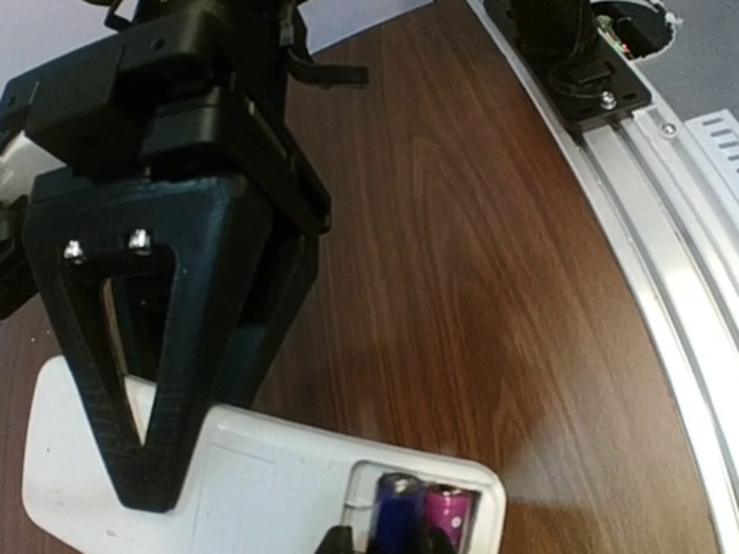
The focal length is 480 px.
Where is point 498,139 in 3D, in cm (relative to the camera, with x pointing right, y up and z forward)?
(9.1, 9.8, 32.7)

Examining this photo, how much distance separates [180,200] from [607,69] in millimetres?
324

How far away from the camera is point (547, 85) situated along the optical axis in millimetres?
317

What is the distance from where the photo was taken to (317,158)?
0.392 m

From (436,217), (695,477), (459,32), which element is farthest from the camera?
(459,32)

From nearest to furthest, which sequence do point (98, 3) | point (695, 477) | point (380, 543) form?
point (380, 543)
point (98, 3)
point (695, 477)

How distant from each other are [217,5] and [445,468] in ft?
0.433

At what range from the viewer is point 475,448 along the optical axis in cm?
23.6

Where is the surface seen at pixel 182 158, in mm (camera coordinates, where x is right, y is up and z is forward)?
(-37, 24, 90)

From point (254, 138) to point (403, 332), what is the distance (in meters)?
0.203

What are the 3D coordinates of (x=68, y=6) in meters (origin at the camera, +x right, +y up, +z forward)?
(-0.360, 0.326, 0.441)

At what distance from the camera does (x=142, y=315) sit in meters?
0.127

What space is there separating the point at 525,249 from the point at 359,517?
0.219 m

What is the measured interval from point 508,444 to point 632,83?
25.8cm

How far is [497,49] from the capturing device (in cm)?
37.4

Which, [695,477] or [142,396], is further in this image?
[695,477]

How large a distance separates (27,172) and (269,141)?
0.298ft

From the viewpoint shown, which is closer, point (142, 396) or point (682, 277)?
point (142, 396)

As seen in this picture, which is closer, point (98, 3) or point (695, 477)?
point (98, 3)

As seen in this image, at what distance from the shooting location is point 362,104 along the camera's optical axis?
15.94 inches

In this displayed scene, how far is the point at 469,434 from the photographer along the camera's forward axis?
0.241m

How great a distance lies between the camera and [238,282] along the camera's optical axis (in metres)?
0.100

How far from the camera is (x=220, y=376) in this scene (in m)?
0.126
